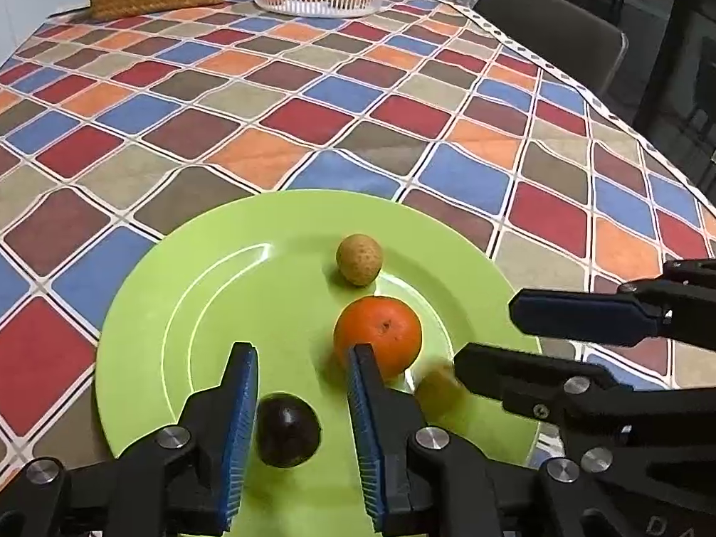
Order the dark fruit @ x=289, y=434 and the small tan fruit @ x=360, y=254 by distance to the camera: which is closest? Between the dark fruit @ x=289, y=434 and the small tan fruit @ x=360, y=254, the one that comes first in depth is the dark fruit.
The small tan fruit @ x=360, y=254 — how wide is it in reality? The real width of the small tan fruit @ x=360, y=254 is roughly 1.0 in.
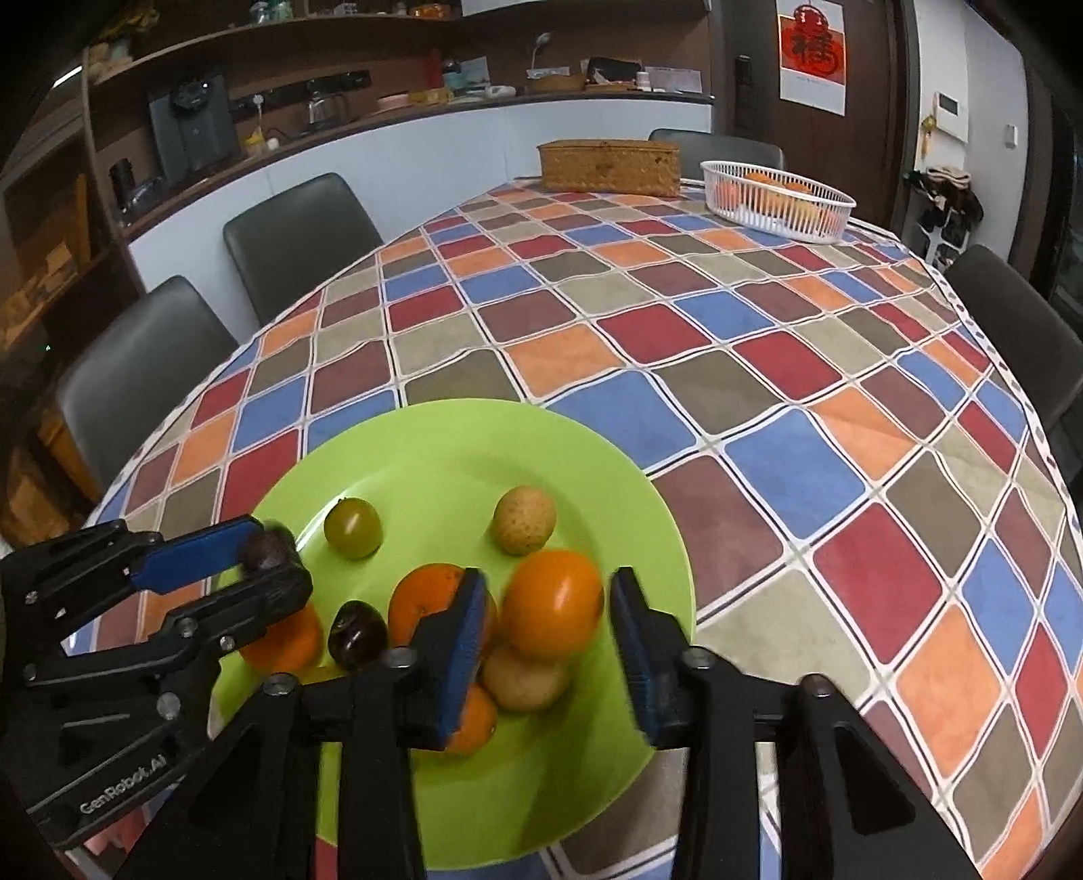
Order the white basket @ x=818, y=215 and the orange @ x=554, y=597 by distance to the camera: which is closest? Between the white basket @ x=818, y=215 and the orange @ x=554, y=597, the one that comes first in depth is the orange.
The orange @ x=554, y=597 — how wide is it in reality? The real width of the orange @ x=554, y=597 is roughly 1.1 in.
